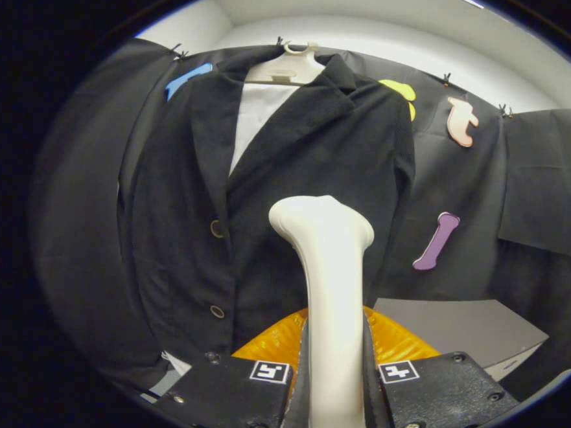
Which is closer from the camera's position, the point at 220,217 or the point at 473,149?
the point at 220,217

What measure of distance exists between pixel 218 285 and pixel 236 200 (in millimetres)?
122

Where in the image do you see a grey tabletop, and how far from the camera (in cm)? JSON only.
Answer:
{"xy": [457, 325], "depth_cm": 28.4}

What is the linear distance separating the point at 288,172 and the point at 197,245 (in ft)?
0.51

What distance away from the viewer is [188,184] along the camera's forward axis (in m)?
0.25

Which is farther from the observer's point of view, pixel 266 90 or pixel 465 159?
pixel 465 159

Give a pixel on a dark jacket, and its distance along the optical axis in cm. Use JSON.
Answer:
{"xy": [265, 174], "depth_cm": 23.4}

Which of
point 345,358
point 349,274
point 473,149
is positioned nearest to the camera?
point 345,358

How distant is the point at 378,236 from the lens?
0.23m

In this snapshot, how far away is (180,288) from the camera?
0.813 ft

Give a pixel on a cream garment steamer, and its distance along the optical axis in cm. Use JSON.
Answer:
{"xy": [327, 280], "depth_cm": 11.8}

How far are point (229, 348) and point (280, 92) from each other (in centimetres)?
41.5

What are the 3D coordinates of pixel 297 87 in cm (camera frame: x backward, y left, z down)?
(-24.4, -0.3, -20.4)

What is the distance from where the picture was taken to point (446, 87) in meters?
0.58

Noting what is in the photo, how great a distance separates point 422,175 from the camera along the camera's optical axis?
0.63m

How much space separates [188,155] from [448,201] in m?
0.85

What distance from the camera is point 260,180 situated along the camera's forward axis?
235 millimetres

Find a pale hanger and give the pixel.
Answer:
(291, 67)

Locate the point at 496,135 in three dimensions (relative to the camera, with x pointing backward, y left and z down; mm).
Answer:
(-532, -960, -486)

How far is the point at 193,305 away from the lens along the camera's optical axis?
247 mm

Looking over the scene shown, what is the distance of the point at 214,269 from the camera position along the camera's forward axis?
0.24m
